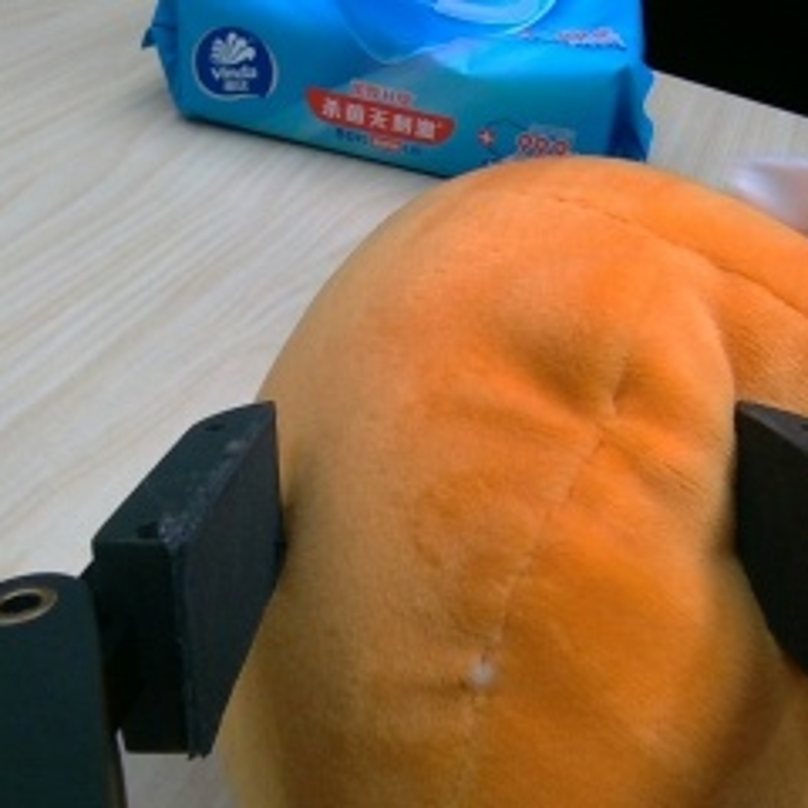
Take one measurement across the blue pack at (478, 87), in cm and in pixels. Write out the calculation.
Real size ≈ 19.6 cm
Edge pixels: (170, 87), (648, 87)
Size in the image = 648 - 170 = 478 px
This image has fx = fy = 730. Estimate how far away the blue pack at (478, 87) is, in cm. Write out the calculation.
Distance from the camera = focal length × real size / size in the image = 730 × 19.6 / 478 = 29.9 cm
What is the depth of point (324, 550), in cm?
9.0
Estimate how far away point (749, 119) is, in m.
0.403
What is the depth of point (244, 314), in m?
0.240
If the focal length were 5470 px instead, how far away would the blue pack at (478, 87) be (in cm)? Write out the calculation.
Distance from the camera = focal length × real size / size in the image = 5470 × 19.6 / 478 = 224.3 cm
